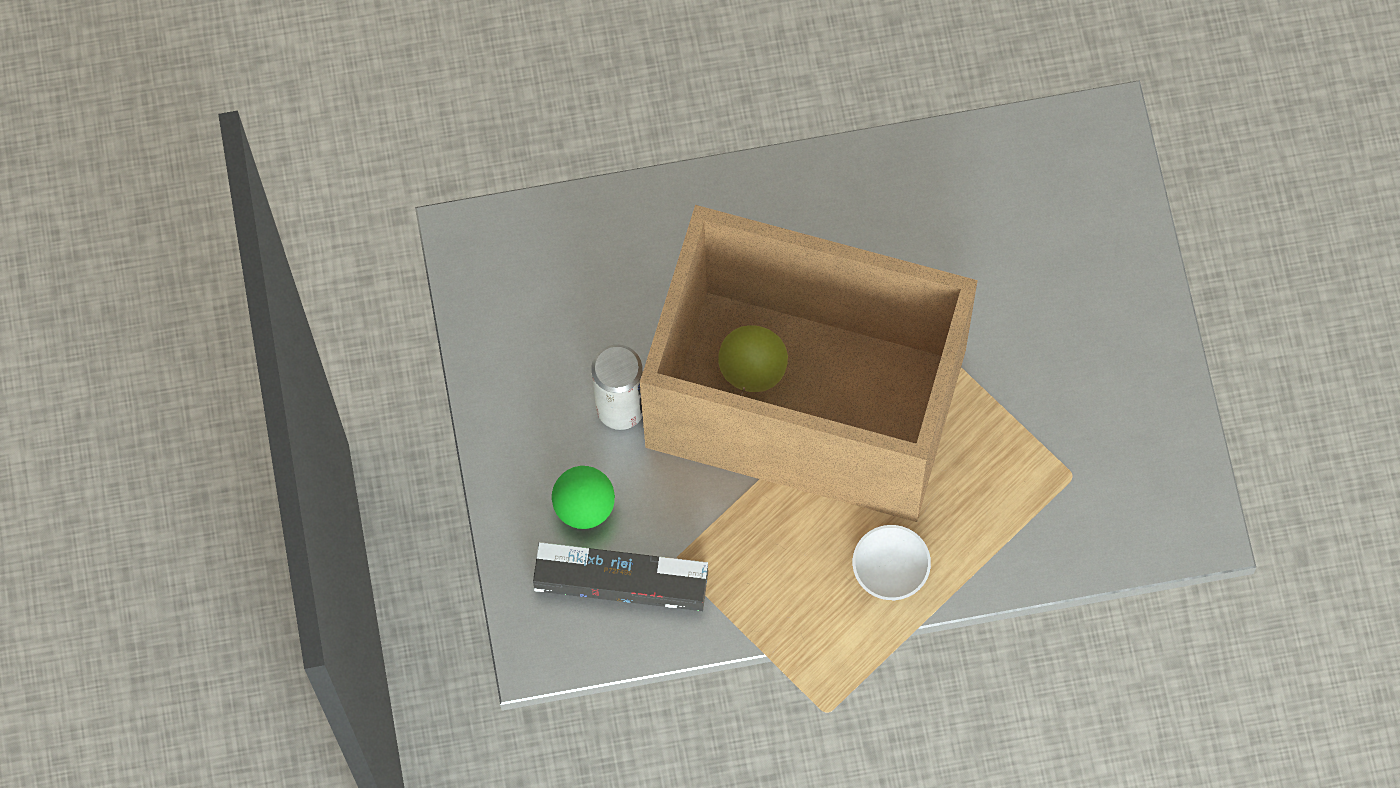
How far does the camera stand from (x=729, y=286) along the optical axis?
4.027 metres

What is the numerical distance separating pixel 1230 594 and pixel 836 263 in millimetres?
1132

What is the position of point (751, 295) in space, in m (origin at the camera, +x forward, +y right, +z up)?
(4.034, 0.055, 0.106)

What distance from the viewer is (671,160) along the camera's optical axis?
4983mm

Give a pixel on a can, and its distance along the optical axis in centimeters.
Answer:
(617, 386), 389.7 centimeters

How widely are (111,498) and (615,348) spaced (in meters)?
1.165

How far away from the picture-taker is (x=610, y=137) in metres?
4.994

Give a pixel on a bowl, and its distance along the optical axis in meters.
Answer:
(891, 562), 3.967 meters

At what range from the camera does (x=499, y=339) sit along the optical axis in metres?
4.056

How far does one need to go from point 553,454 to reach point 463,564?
0.824m

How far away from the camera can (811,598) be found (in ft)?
12.992

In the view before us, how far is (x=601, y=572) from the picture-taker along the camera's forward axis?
12.900 feet

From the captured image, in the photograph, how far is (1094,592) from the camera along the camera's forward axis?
3959 mm

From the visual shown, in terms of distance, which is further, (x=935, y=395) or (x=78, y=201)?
(x=78, y=201)

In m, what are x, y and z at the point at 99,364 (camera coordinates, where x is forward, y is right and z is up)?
(4.902, -0.782, 0.038)

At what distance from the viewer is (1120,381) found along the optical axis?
4.033 metres

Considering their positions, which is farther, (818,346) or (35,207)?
(35,207)

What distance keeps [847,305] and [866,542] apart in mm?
251

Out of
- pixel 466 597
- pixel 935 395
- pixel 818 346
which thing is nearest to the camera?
pixel 935 395
